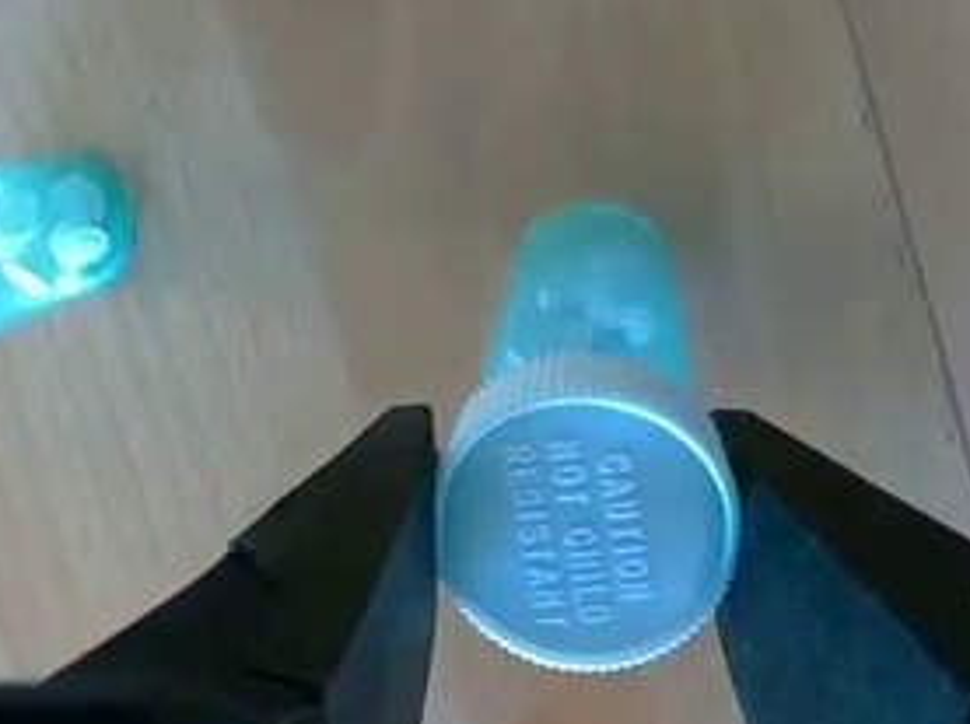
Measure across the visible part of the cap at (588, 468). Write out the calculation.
Physical size ≈ 2.5 cm
Edges: (588, 355), (588, 669)
Size in the image = 669 − 355 = 314 px
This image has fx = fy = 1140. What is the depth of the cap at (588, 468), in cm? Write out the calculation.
Depth = focal length × physical size / size in the image = 1140 × 2.5 / 314 = 9.1 cm
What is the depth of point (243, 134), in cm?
16.3
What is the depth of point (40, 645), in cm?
19.6
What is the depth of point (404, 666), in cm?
8.1
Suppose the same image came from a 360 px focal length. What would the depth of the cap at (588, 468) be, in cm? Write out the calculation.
Depth = focal length × physical size / size in the image = 360 × 2.5 / 314 = 2.9 cm
